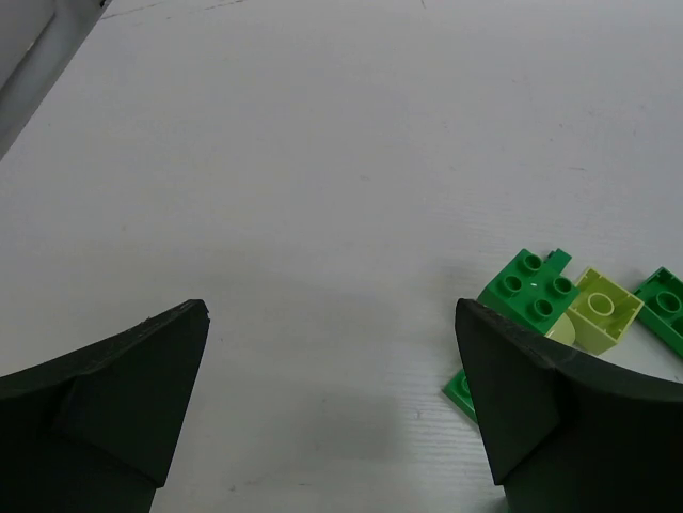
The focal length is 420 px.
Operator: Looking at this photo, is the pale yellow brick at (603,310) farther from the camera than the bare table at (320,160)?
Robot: nope
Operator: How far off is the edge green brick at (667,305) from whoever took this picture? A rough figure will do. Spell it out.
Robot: two hundred twenty-seven millimetres
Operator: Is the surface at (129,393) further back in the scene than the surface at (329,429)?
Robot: nope
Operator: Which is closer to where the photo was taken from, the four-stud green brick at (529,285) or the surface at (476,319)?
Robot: the surface at (476,319)
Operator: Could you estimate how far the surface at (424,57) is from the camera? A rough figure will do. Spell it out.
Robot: three hundred fifty-four millimetres
